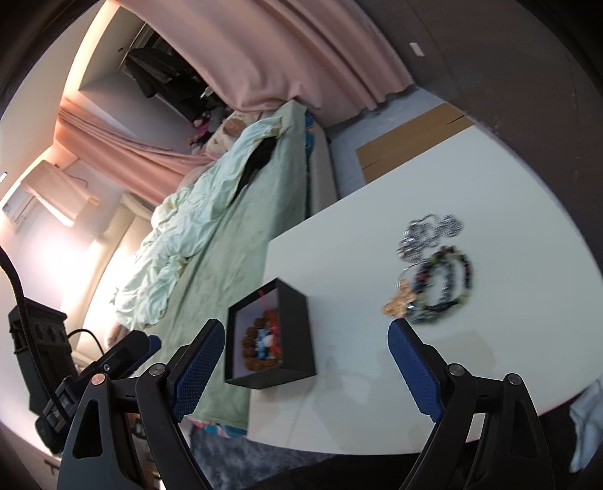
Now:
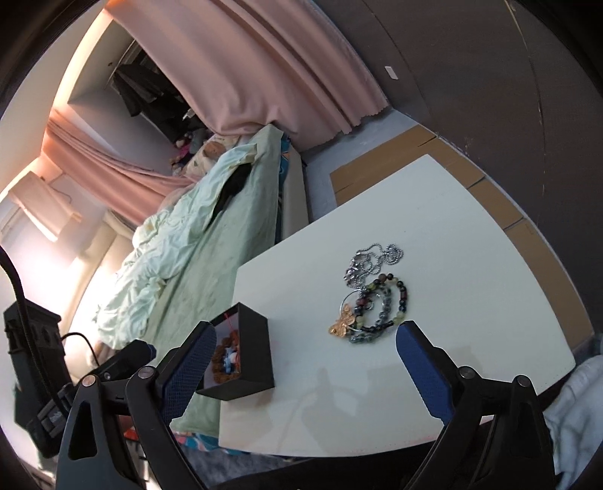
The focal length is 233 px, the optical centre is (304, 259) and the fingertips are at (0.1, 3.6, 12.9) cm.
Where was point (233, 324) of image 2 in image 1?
[268, 302]
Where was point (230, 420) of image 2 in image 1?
[262, 411]
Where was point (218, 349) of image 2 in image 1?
[249, 332]
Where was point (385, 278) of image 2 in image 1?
[446, 251]
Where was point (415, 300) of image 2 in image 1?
[482, 276]
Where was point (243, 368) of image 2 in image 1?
[284, 352]
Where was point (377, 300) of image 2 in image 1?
[438, 275]
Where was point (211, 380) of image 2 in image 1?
[243, 367]
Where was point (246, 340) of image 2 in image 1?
[287, 319]
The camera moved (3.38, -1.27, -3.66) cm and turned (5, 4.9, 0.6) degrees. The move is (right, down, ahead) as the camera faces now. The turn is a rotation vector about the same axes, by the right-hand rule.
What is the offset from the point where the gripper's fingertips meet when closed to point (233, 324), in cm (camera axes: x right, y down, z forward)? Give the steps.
Match in image 1: (268, 302)
Lens distortion: too large to triangulate
Depth by eye ≈ 34.2 cm
Right of the camera ≈ -11.2 cm
Down from the camera ≈ 10.2 cm
Offset = (right, down, depth) − fingertips = (-11.2, 10.2, 34.2) − (0.1, 3.6, 12.9) = (-11.3, 6.6, 21.3) cm
Between the fingers? no
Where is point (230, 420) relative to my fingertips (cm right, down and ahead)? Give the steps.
Match in image 1: (262, 411)
Lens distortion: too large to triangulate
Depth by eye ≈ 26.9 cm
Right of the camera ≈ -10.9 cm
Down from the camera ≈ 23.7 cm
Offset = (right, down, depth) − fingertips = (-10.9, 23.7, 26.9) − (0.1, 3.6, 12.9) = (-11.0, 20.1, 14.0) cm
Between the fingers? no
